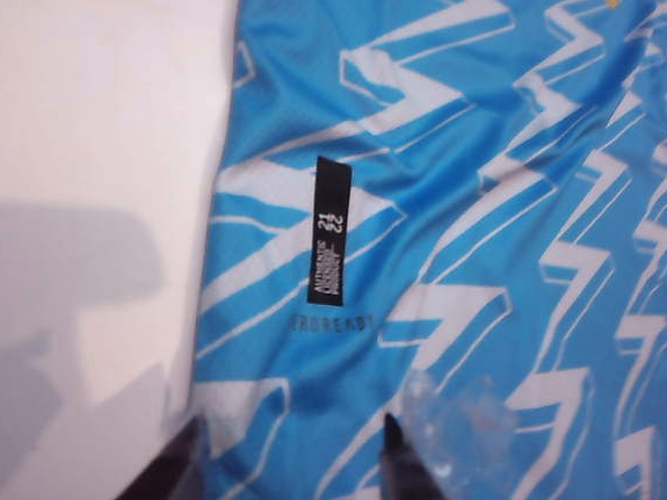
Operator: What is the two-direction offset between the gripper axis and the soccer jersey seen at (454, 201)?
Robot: Right: 2.3 inches; down: 1.2 inches
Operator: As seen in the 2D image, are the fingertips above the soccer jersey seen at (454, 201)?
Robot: No
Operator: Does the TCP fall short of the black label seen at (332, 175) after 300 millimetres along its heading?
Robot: No
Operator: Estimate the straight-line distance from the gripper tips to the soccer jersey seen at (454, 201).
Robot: 6.6 inches
